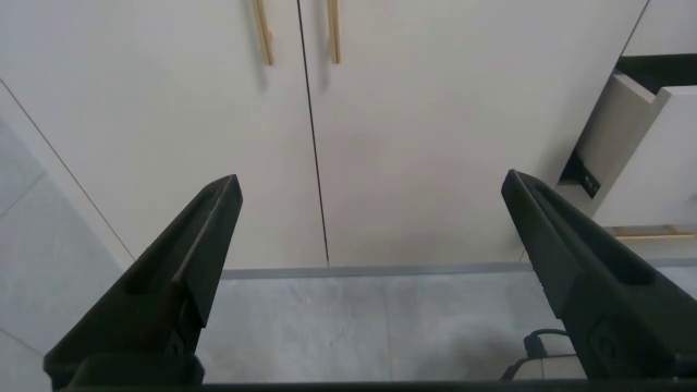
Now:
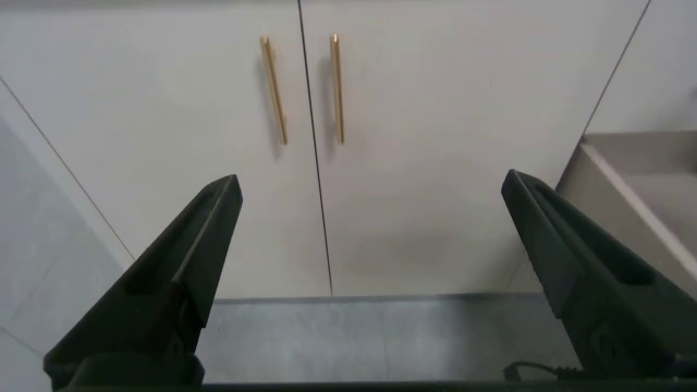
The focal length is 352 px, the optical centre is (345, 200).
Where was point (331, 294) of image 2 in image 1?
[328, 265]
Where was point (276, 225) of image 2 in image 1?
[264, 179]
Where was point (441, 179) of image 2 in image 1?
[451, 119]
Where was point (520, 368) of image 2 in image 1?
[542, 336]
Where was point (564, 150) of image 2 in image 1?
[592, 83]
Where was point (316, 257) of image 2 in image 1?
[310, 219]
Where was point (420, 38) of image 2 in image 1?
out of view
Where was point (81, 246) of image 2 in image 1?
[43, 203]
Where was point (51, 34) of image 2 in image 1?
out of view
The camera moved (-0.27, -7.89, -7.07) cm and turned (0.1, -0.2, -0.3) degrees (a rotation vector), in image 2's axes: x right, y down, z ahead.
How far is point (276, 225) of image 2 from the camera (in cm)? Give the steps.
In image 1: (264, 179)
Lens distortion: small
Without the rotation = (264, 179) rotated by (-0.1, 0.2, 0.3) degrees = (265, 179)
Parallax in y = 179 - 225 = -46 px
Pixels from centre = 179 - 200 = -21 px
Depth = (focal length · move down - pixels from centre · move ahead) / parallax = (352 · (-7.89) - (-21) · (-7.07)) / (-46) = (-2777.28 - 148.47) / (-46) = -2925.75 / (-46) = 63.6 cm
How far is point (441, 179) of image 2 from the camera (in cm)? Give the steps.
In image 1: (451, 119)
Lens distortion: small
Without the rotation = (451, 119) rotated by (-0.1, 0.2, 0.3) degrees = (453, 120)
Parallax in y = 120 - 179 = -59 px
Pixels from centre = 120 - 200 = -80 px
Depth = (focal length · move down - pixels from centre · move ahead) / parallax = (352 · (-7.89) - (-80) · (-7.07)) / (-59) = (-2777.28 - 565.6) / (-59) = -3342.88 / (-59) = 56.7 cm
